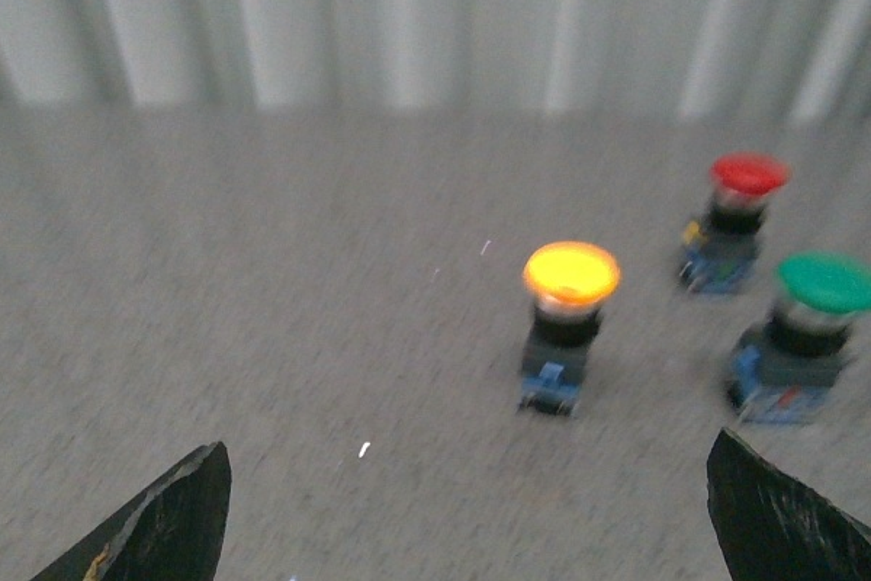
> I need to center on the red-capped button at (749, 173). Shift left or right?
Right!
> How much do the fingers need to go left or right to get in line with the yellow cap?
Maybe 6.1 cm to the right.
> How far sideways must you move the gripper to be aligned with the green-capped button at (831, 282)?
Roughly 16.4 cm to the right for the green-capped button at (831, 282).
> By how much should the gripper move forward to bring its tips level with the yellow cap?
Roughly 14.3 cm.
> how far forward must the claw go to be level with the red-capped button at (749, 173)
Approximately 23.9 cm.
